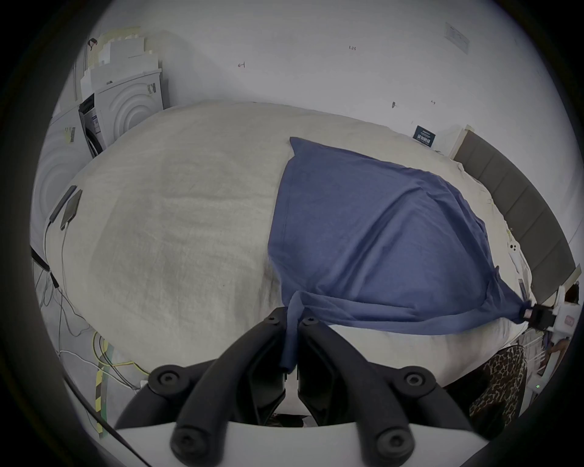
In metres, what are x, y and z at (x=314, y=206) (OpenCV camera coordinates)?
(0.035, -0.044, 0.272)

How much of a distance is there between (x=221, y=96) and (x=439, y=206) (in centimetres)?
132.8

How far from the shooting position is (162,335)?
0.429 ft

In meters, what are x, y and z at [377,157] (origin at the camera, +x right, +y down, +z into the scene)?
(0.258, -0.236, 0.454)

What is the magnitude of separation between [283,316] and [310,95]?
116.8 centimetres

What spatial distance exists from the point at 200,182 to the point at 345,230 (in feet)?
0.874

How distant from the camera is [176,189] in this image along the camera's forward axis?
26.5 centimetres

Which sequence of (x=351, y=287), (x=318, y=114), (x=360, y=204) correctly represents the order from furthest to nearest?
1. (x=318, y=114)
2. (x=360, y=204)
3. (x=351, y=287)

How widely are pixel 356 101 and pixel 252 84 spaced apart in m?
0.662

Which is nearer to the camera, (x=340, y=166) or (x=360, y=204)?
(x=360, y=204)

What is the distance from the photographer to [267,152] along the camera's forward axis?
0.368 meters

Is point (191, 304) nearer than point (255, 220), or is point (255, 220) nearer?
point (191, 304)

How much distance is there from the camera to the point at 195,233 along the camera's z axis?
0.215 metres

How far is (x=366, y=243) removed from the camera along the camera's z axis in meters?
0.236

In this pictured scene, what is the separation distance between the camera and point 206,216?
23.5 centimetres

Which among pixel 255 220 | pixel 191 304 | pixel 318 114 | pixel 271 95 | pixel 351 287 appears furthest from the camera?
pixel 271 95

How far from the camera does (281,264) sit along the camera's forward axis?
20.3cm

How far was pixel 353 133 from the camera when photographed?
1.892 feet

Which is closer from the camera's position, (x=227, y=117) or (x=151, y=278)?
(x=151, y=278)

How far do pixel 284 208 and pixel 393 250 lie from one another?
0.181 m

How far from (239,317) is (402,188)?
1.342 ft

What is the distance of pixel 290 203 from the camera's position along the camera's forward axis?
0.887ft

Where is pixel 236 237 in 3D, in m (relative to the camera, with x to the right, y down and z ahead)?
(-0.074, 0.005, 0.220)
